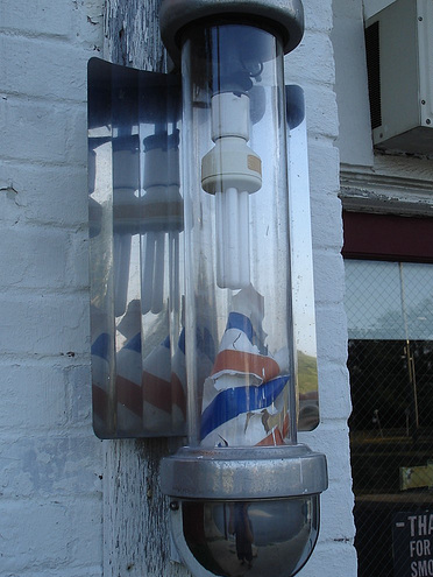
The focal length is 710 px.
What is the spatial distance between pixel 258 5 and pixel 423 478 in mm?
1564

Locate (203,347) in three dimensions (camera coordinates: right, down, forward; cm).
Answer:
(-2, 8, 91)

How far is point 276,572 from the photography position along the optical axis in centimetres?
83

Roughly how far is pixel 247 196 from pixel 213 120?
0.37 ft

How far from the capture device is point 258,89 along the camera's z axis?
3.19 feet

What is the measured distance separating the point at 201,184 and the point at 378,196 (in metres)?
1.13

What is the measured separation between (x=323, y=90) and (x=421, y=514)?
1.31 meters

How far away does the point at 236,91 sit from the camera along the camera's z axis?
94 cm

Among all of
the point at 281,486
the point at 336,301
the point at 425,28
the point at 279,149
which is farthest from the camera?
the point at 425,28

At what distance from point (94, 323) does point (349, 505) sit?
537 millimetres

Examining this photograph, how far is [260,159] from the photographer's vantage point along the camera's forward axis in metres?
0.94

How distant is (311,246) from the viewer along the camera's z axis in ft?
3.75

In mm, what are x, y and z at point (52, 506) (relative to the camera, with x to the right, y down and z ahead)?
(-232, 308, 1022)

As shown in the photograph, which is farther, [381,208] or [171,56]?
[381,208]

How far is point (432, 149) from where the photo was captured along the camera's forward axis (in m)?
1.95

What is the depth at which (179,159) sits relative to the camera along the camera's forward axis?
1.06m

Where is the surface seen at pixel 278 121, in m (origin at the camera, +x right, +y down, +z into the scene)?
(0.09, -0.23, 0.99)

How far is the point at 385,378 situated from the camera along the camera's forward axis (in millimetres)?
2063

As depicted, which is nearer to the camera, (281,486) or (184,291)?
(281,486)

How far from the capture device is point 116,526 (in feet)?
3.39

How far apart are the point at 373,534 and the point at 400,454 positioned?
235mm

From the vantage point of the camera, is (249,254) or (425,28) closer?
(249,254)

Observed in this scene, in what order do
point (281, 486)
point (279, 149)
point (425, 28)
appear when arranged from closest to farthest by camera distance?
point (281, 486)
point (279, 149)
point (425, 28)
